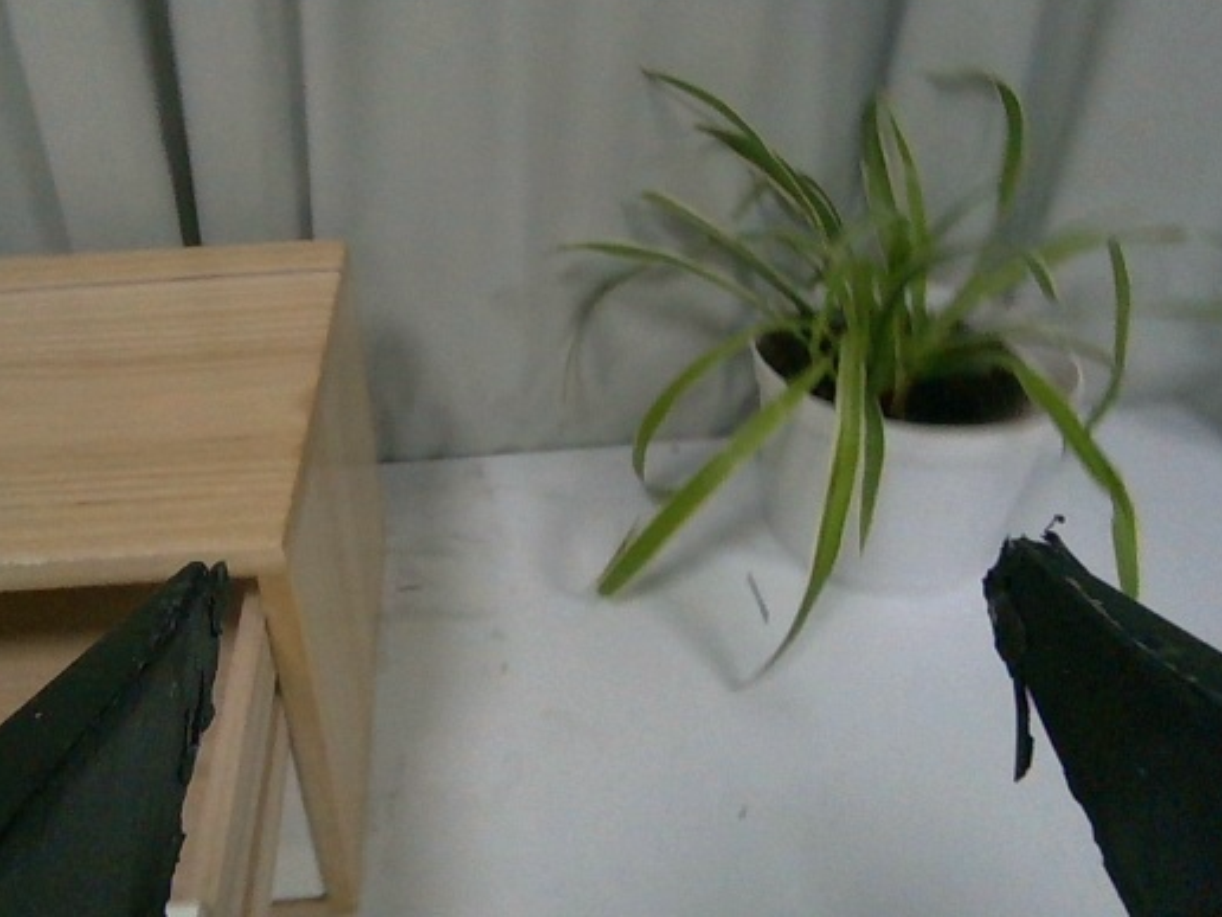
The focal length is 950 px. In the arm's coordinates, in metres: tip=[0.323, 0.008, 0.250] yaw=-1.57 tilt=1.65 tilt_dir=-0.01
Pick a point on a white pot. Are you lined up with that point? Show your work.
White pot: at (894, 446)
Going straight down, the gripper lands: below the picture
Gap right in the picture ≈ 0.192 m
Gap up in the picture ≈ 0.331 m
Picture right, in the arm's axes = (cos(yaw), sin(yaw)) = (cos(-1.57), sin(-1.57)) = (0.001, -1.000)
Picture up, in the arm's axes = (-sin(yaw), cos(yaw)) = (1.000, 0.001)
Move = gap right * picture right + gap up * picture up = 0.192 * (0.001, -1.000) + 0.331 * (1.000, 0.001) = (0.331, -0.192) m
Target = tip + move = (0.323, 0.008) + (0.331, -0.192) = (0.654, -0.184) m
Distance to move = sqrt(0.331^2 + (-0.192)^2) = 0.383 m
Lined up (within 0.02 m)? 0.383 >= 0.02, so no
